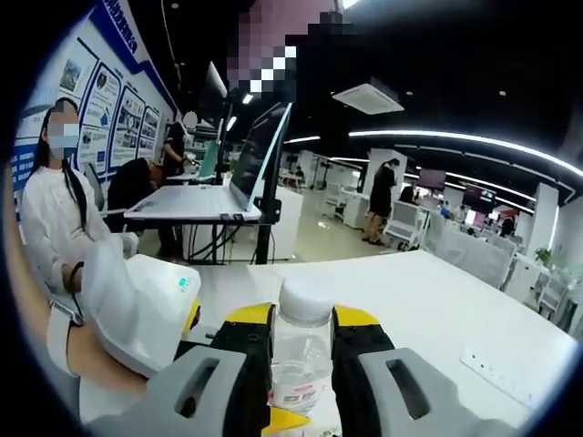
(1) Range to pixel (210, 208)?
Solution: 33.8cm
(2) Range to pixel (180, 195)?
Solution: 41.8cm
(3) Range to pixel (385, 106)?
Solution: 263.2cm
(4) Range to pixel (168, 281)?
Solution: 8.5cm
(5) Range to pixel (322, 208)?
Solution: 479.0cm
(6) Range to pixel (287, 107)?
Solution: 30.4cm
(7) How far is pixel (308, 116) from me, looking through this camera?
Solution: 445.0cm
